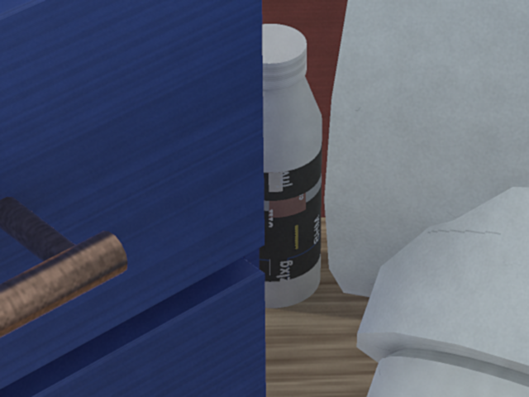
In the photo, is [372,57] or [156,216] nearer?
[372,57]

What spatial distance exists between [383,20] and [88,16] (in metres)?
0.095

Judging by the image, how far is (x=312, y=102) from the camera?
912 millimetres

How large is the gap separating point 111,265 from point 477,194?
10.1cm

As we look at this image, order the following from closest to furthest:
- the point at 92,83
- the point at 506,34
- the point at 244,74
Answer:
1. the point at 506,34
2. the point at 92,83
3. the point at 244,74

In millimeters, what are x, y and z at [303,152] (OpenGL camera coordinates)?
(16, 19, -912)

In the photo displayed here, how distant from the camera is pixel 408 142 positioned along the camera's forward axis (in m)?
0.449

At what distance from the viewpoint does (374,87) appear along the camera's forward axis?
44.8 cm

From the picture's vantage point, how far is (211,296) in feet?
1.970

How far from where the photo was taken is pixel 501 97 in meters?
0.442

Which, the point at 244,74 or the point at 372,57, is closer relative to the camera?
the point at 372,57

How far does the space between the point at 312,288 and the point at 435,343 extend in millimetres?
515

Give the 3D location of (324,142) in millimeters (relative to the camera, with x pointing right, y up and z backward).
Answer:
(38, 35, -1367)

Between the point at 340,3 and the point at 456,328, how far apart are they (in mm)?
876

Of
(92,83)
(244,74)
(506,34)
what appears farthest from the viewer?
(244,74)

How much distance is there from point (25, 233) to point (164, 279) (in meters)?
0.072

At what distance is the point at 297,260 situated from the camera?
94.5cm

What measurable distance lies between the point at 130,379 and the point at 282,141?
32.5cm

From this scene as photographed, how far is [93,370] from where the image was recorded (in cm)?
57.9

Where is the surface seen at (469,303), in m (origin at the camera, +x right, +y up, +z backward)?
(0.042, -0.021, -0.442)

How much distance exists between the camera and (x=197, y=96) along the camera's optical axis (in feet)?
1.825

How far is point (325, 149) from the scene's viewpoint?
4.495 feet

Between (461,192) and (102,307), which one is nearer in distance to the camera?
(461,192)
